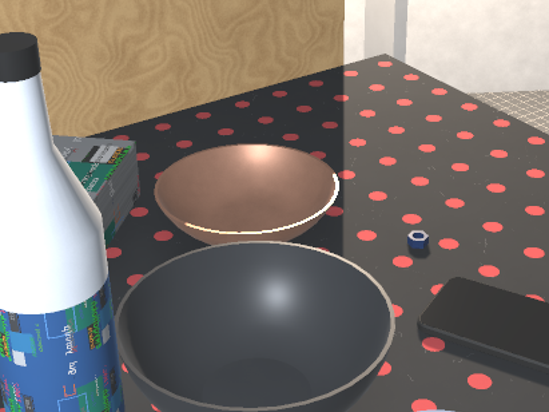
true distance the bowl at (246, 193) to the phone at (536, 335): 31.9 centimetres
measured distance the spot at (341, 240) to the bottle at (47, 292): 39.6 centimetres
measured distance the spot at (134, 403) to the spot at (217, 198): 28.5 centimetres
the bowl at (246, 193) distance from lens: 98.8 centimetres
